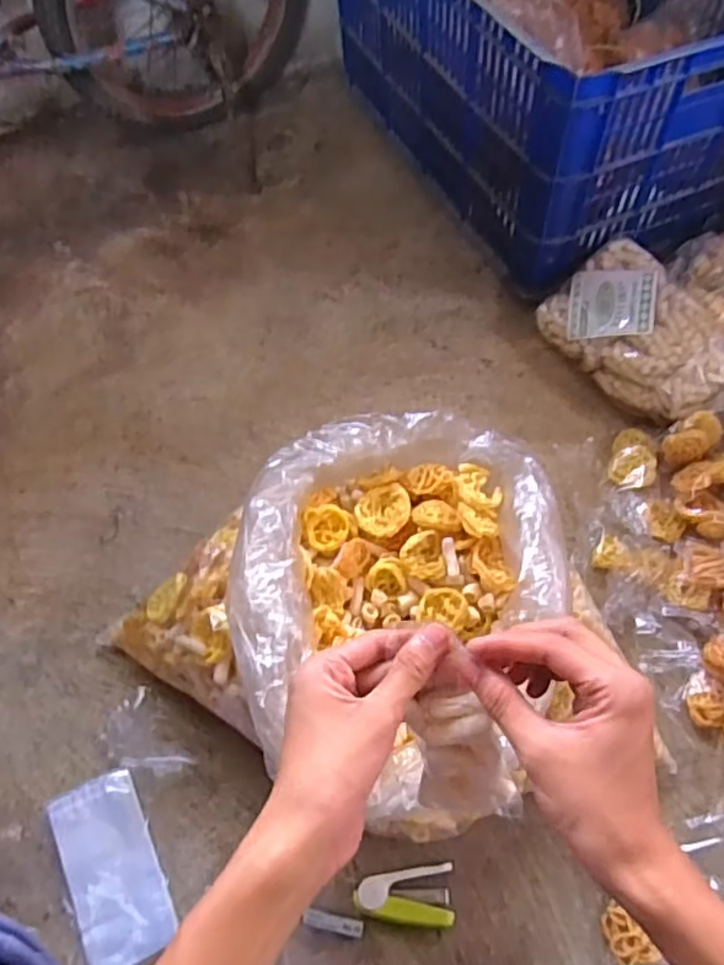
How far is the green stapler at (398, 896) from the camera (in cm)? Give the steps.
Endpoints: (353, 896), (450, 896)
Real size ≈ 8.5 cm
Size in pixels = 450 − 353 = 97 px
Focal length ≈ 710 px
Distance from the camera = focal length × real size ÷ size in pixels = 710 × 8.5 ÷ 97 = 62.2 cm
